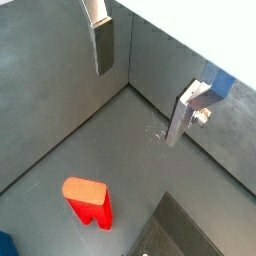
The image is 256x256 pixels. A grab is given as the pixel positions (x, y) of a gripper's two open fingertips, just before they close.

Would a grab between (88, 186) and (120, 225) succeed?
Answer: No

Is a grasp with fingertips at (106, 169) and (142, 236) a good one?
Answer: No

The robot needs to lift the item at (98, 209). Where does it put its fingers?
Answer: [[61, 197], [116, 205]]

